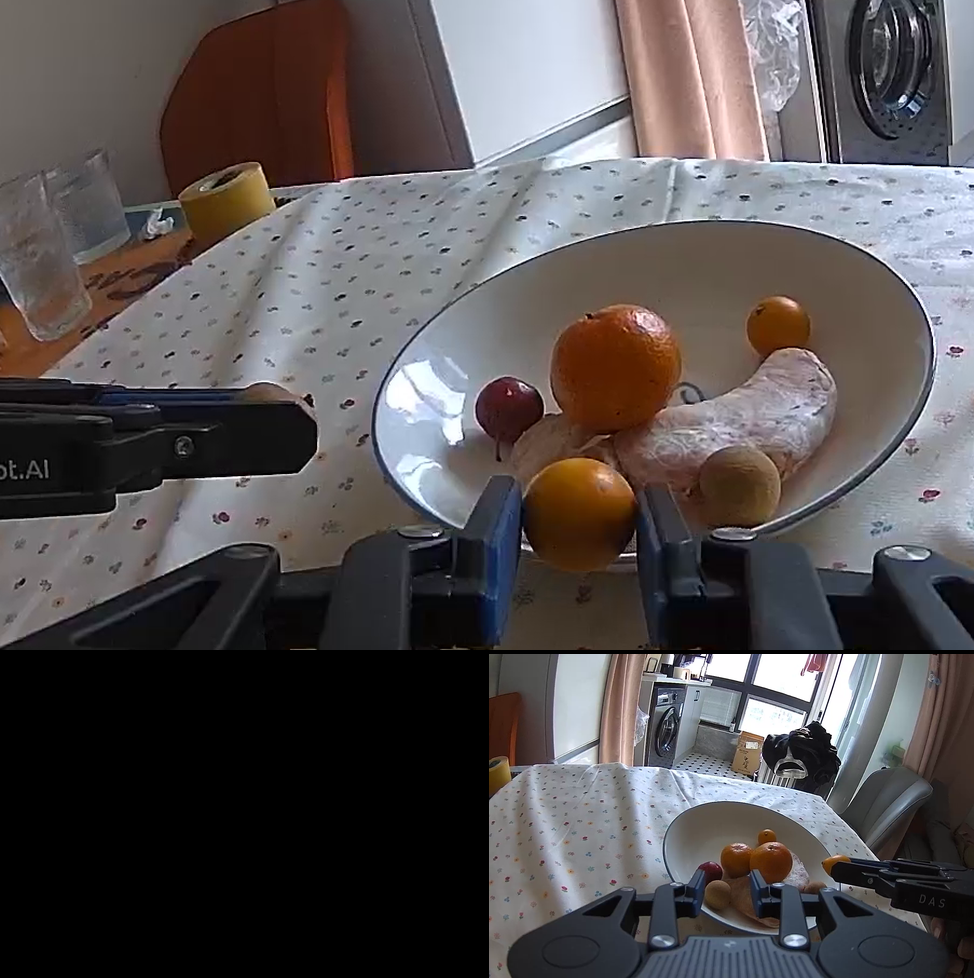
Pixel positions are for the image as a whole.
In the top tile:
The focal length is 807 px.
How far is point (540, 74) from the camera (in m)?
1.18
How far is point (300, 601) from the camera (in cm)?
8.5
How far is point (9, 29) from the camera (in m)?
1.05
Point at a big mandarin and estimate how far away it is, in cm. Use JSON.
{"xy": [616, 367], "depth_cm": 25.2}
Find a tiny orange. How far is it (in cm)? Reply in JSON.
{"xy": [776, 323], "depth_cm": 31.1}
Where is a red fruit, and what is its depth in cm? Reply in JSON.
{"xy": [508, 408], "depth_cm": 30.2}
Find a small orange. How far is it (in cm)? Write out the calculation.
Location: (578, 513)
Opposite edges: (580, 457), (580, 571)
Size in the image = 571 - 457 = 114 px
True size ≈ 1.9 cm
Depth = focal length × true size / size in the image = 807 × 1.9 / 114 = 13.4 cm
